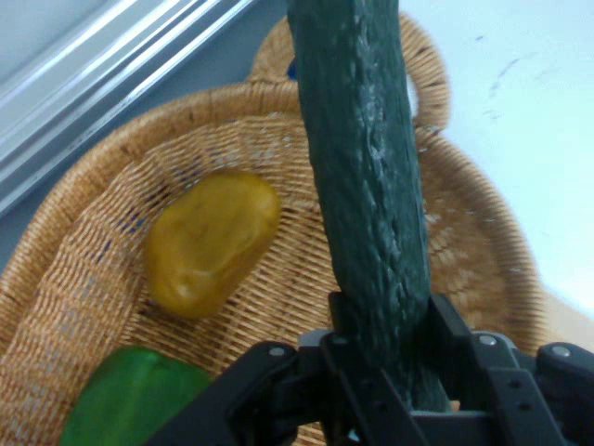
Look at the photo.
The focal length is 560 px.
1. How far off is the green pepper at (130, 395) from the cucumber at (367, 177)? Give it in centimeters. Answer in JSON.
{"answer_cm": 18.1}
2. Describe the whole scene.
A round woven basket with a small loop handle sits on a pale surface, holding a smooth yellow-brown item and a shiny green one. A black gripper in the foreground grasps a long, bumpy, dark green cucumber. Silvery metal rails run along the upper left.
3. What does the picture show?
A black robotic gripper holds a dark green cucumber above a wicker basket with a yellow-brown item and a green item inside.
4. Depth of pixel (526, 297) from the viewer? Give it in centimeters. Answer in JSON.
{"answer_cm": 27.4}
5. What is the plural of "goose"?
Geese
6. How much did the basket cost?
The photo can't tell me what the basket cost.
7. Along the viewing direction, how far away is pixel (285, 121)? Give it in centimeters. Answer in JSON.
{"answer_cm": 33.2}
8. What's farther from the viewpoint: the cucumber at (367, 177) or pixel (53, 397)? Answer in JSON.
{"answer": "pixel (53, 397)"}
